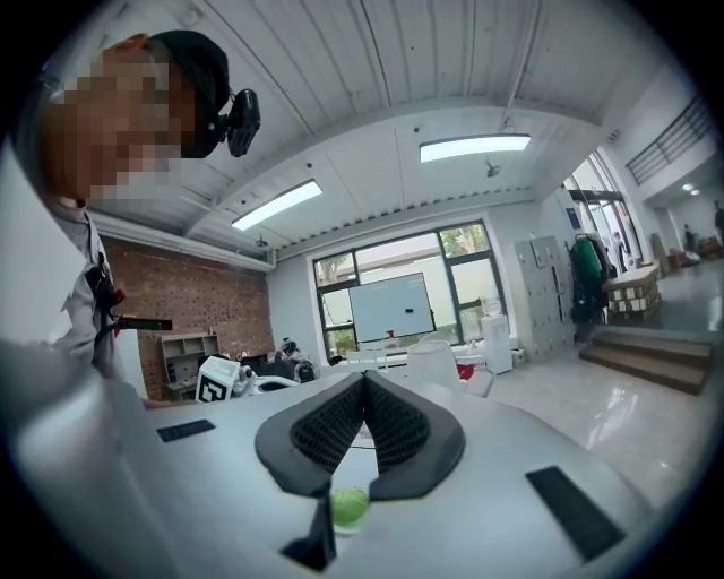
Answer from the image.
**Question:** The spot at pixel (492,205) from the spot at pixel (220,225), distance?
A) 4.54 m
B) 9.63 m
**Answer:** A) 4.54 m

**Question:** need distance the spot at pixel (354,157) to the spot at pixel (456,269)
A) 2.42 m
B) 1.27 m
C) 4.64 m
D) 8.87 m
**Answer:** A) 2.42 m

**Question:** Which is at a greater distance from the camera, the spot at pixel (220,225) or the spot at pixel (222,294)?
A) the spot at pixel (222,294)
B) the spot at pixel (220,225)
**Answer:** A) the spot at pixel (222,294)

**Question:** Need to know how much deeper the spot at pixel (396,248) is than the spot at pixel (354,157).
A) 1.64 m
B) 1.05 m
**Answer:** A) 1.64 m

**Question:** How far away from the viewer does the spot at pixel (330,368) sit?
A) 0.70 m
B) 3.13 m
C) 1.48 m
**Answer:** B) 3.13 m

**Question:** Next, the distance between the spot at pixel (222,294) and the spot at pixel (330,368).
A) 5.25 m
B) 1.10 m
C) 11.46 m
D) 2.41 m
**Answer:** D) 2.41 m

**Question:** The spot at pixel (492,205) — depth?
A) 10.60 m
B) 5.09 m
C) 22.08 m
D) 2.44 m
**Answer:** D) 2.44 m

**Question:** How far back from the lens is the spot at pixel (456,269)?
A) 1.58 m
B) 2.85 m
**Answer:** B) 2.85 m

